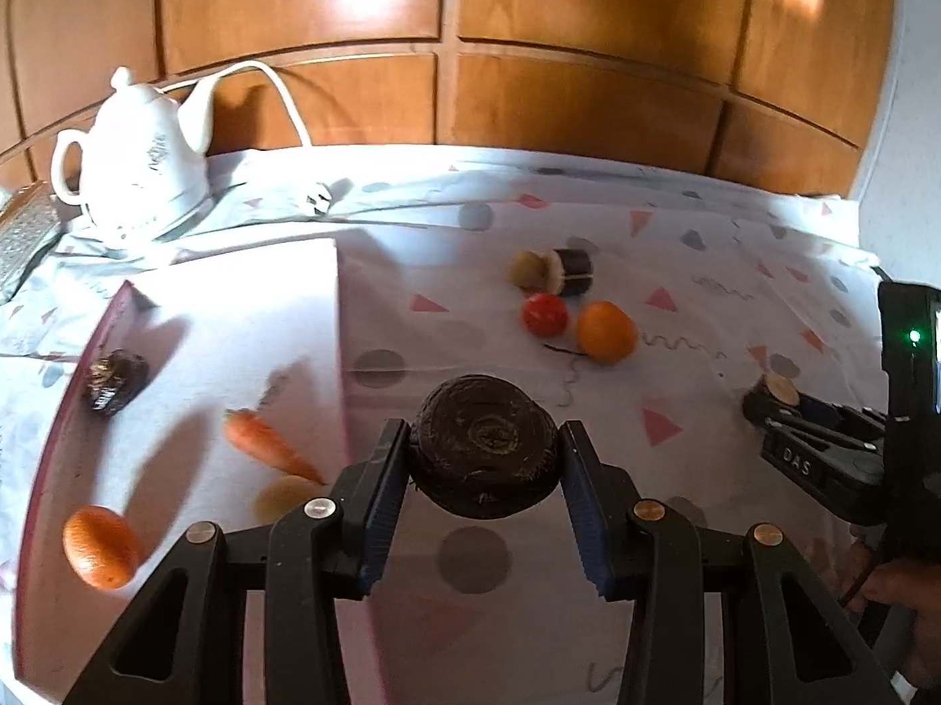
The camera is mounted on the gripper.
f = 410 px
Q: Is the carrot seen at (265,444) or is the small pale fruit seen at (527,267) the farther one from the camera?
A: the small pale fruit
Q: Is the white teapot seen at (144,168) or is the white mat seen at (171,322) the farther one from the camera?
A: the white teapot
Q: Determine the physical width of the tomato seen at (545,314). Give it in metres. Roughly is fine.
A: 0.03 metres
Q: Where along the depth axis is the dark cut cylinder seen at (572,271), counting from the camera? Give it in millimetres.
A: 287 millimetres
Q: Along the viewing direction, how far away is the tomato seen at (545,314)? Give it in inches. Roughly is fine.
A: 10 inches
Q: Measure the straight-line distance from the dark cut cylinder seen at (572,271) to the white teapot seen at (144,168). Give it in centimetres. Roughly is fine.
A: 40 centimetres
